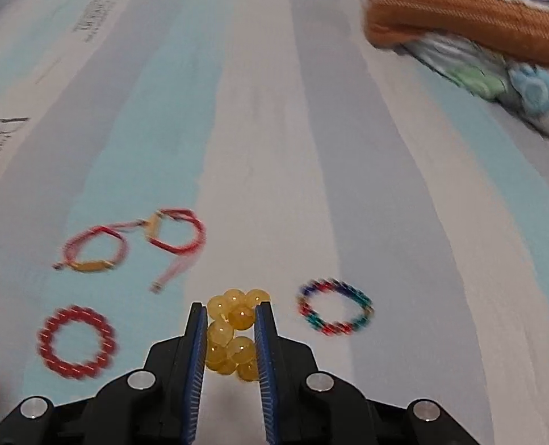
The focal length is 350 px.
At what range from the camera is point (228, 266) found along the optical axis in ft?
1.09

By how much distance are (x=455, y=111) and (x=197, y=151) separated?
0.51m

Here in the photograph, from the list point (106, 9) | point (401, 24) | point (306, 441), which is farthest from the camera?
point (106, 9)

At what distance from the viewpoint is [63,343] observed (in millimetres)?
260

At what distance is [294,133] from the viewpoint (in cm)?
48.7

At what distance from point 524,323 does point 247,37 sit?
720mm

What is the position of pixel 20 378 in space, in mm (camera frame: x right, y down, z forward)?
(-226, 144, 232)

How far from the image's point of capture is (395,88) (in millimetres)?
622

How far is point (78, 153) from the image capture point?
419 millimetres

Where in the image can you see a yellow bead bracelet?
(234, 342)

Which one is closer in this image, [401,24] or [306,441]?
[306,441]

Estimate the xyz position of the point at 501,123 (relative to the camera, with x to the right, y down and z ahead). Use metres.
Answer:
(0.492, -0.209, 0.615)

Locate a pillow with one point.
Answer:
(498,7)

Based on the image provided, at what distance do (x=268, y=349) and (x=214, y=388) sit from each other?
0.20 metres

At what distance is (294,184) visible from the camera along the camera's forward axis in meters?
0.42

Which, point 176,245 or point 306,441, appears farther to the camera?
point 176,245

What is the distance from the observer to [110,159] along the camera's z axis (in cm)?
41.6

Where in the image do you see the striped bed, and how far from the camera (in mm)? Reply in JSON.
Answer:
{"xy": [339, 143], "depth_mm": 482}

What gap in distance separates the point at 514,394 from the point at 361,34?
80.7cm

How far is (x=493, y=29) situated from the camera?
545mm
